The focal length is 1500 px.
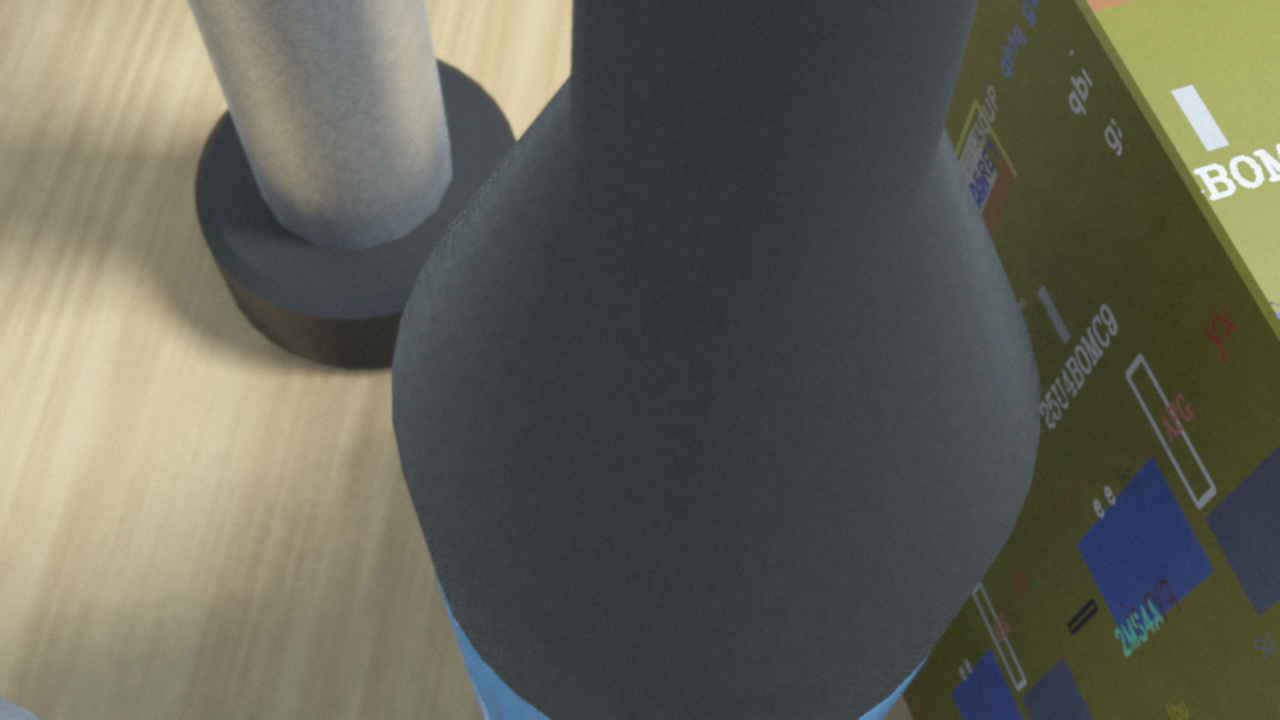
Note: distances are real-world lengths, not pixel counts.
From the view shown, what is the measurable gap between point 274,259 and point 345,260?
0.017 m

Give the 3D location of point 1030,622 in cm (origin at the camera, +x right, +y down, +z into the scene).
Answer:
(6.6, 4.4, 25.5)

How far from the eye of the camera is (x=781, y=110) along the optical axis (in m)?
0.104

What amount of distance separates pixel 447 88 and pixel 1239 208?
0.808 ft

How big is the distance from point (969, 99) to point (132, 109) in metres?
0.276

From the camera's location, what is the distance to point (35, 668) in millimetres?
347

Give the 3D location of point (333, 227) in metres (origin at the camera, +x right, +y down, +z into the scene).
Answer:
(-0.071, -0.031, 0.349)

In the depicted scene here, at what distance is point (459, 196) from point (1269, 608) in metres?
0.231

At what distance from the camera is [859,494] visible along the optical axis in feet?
0.470

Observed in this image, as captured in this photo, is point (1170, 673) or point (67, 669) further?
point (67, 669)

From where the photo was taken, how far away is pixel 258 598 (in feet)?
1.164

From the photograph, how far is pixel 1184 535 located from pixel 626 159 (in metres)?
0.111

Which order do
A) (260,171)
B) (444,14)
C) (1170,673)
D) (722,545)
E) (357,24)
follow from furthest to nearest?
(444,14), (260,171), (357,24), (1170,673), (722,545)

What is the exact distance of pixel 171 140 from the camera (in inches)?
16.19

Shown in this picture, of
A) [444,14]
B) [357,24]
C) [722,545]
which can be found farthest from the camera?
[444,14]

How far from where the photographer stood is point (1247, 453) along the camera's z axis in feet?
0.567

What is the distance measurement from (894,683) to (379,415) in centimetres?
21.5

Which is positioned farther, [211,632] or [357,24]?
[211,632]

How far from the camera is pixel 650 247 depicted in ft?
0.408

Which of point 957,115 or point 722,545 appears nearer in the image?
point 722,545

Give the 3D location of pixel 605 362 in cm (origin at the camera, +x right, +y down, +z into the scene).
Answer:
(-0.3, 0.0, 13.4)

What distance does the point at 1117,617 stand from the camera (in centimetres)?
22.0

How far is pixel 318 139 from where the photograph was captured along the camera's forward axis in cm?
31.6
